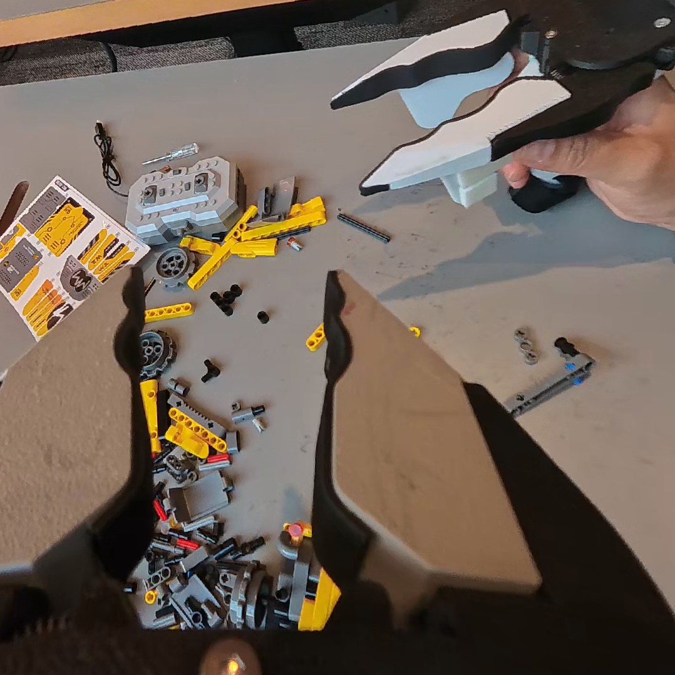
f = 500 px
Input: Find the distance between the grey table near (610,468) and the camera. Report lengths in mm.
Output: The camera is 320 millimeters from the grey table near (610,468).
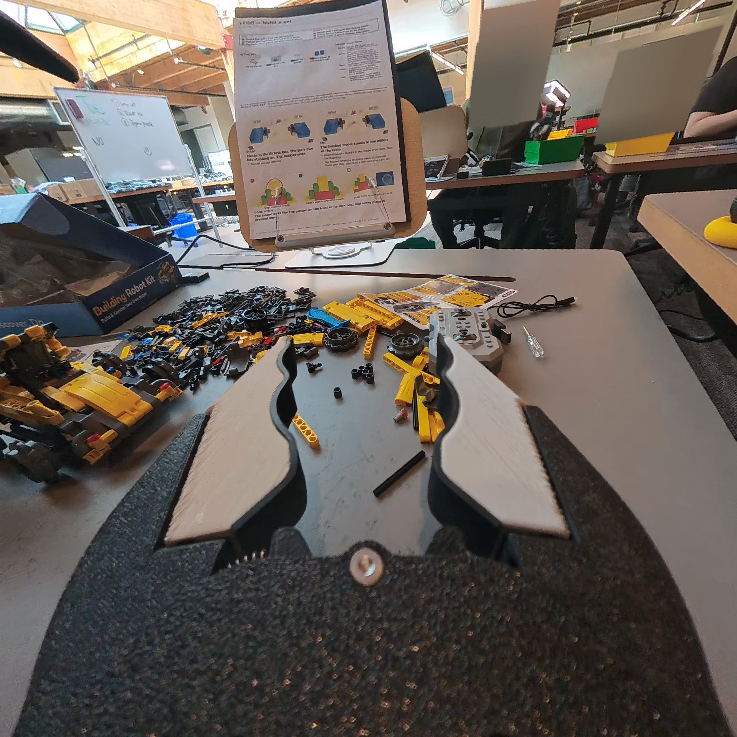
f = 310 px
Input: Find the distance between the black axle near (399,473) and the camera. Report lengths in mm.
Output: The camera is 209 millimeters from the black axle near (399,473).
